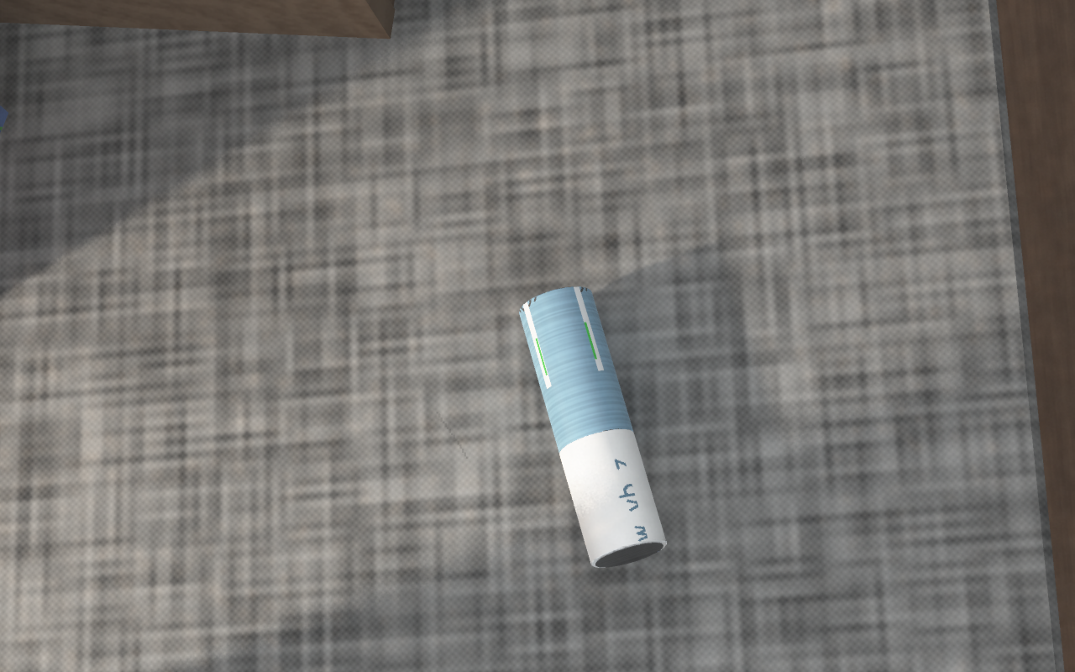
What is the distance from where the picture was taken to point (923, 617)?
513 millimetres

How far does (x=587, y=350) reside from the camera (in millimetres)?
528

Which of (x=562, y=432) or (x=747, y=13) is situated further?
(x=747, y=13)

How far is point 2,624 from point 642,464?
0.165 metres

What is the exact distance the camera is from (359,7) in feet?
1.846

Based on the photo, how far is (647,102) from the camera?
56.1 centimetres

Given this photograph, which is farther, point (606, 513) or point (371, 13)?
point (371, 13)

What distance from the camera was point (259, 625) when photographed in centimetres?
54.3

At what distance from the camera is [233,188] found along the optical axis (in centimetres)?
57.7

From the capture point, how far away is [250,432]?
0.558 m

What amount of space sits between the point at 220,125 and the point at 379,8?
0.173 ft

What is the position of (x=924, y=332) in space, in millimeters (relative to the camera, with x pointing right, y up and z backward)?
(92, 1, -531)

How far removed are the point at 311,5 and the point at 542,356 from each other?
111mm

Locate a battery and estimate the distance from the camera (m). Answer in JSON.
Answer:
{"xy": [591, 427], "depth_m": 0.522}

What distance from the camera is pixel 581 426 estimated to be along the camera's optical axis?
52.2cm

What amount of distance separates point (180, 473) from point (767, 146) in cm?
16.6

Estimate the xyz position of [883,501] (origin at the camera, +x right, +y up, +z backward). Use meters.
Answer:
(0.080, -0.038, -0.522)
